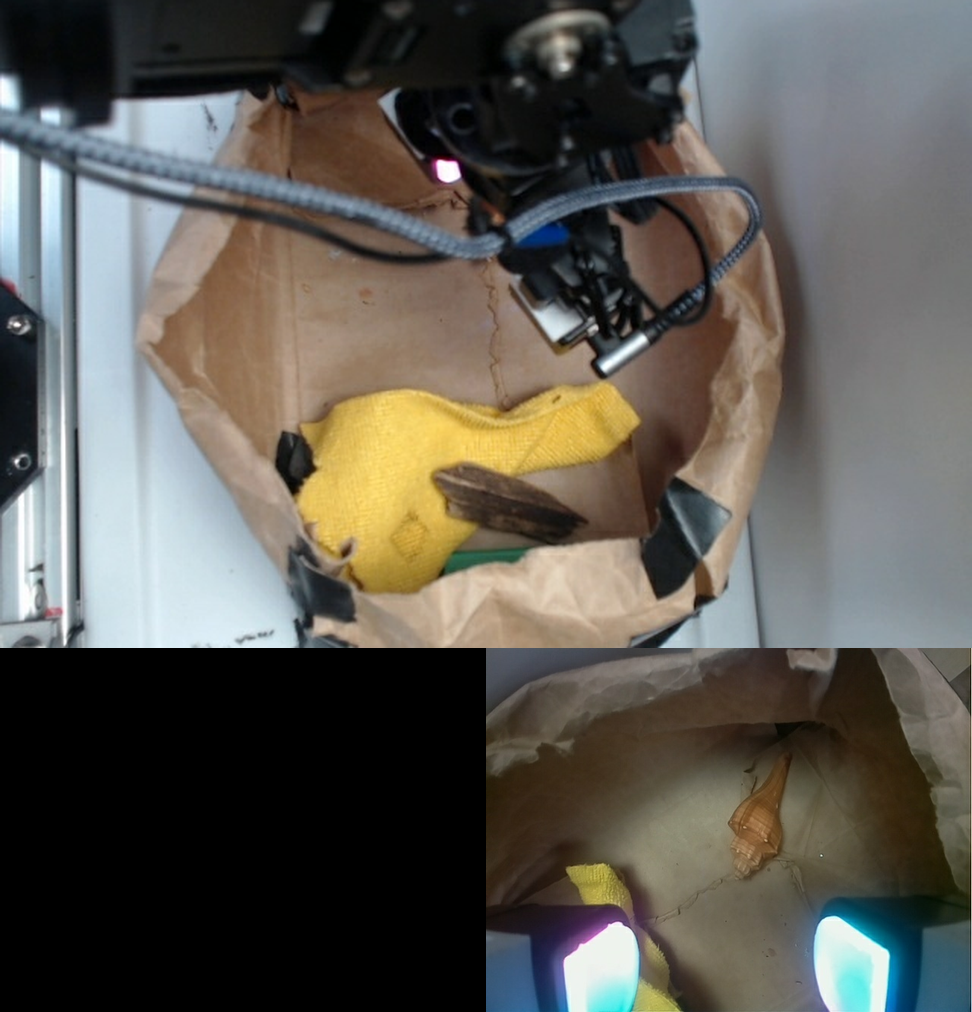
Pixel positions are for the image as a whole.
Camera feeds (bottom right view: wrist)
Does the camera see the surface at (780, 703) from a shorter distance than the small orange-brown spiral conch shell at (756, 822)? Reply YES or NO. YES
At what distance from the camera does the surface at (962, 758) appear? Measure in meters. Looks like 0.061 meters.
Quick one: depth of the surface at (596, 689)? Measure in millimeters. 75 millimeters from the camera.
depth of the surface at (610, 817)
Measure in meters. The camera is 0.164 meters from the surface at (610, 817).
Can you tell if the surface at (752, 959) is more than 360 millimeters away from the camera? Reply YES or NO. NO
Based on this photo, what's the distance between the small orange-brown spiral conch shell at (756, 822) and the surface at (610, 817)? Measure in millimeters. They're about 95 millimeters apart.
